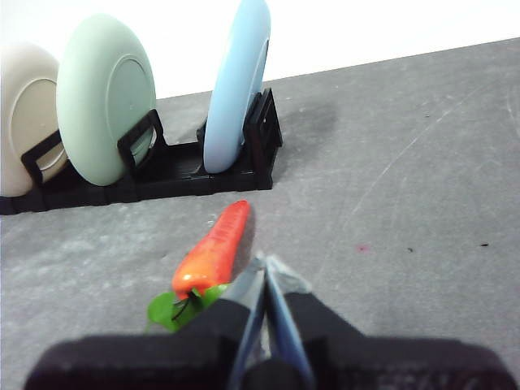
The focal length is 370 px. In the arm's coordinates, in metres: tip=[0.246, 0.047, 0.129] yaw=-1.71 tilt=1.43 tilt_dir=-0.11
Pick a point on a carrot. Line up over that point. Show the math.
Carrot: pixel (213, 253)
Going straight down, the gripper lands: below the image
Gap right in the image ≈ -0.058 m
Gap up in the image ≈ 0.125 m
Image right, in the arm's axes = (cos(yaw), sin(yaw)) = (cos(-1.71), sin(-1.71)) = (-0.139, -0.990)
Image up, in the arm's axes = (-sin(yaw), cos(yaw)) = (0.990, -0.139)
Move = gap right × image right + gap up × image up = -0.058 × (-0.139, -0.990) + 0.125 × (0.990, -0.139) = (0.132, 0.040) m
Target = tip + move = (0.246, 0.047) + (0.132, 0.040) = (0.378, 0.087) m
Length of the move = √(0.132² + 0.040²) = 0.138 m
Lined up before moving (within 0.02 m)? 0.138 ≥ 0.02, so no
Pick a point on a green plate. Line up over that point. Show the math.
Green plate: pixel (106, 101)
Going straight down, the gripper lands: below the image
Gap right in the image ≈ -0.167 m
Gap up in the image ≈ 0.279 m
Image right, in the arm's axes = (cos(yaw), sin(yaw)) = (cos(-1.71), sin(-1.71)) = (-0.139, -0.990)
Image up, in the arm's axes = (-sin(yaw), cos(yaw)) = (0.990, -0.139)
Move = gap right × image right + gap up × image up = -0.167 × (-0.139, -0.990) + 0.279 × (0.990, -0.139) = (0.299, 0.127) m
Target = tip + move = (0.246, 0.047) + (0.299, 0.127) = (0.545, 0.174) m
Length of the move = √(0.299² + 0.127²) = 0.325 m
Lined up before moving (within 0.02 m)? 0.325 ≥ 0.02, so no
